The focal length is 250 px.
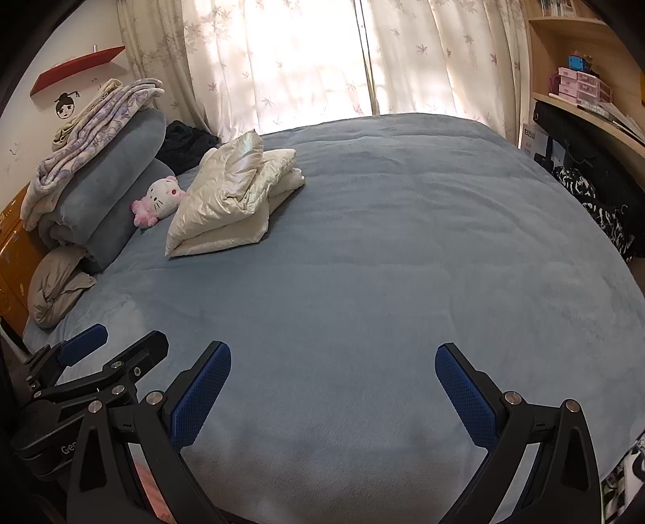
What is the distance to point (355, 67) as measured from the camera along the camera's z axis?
109.0cm

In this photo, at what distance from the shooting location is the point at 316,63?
1.09m

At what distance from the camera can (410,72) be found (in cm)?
104.5

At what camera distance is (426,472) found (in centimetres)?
14.0
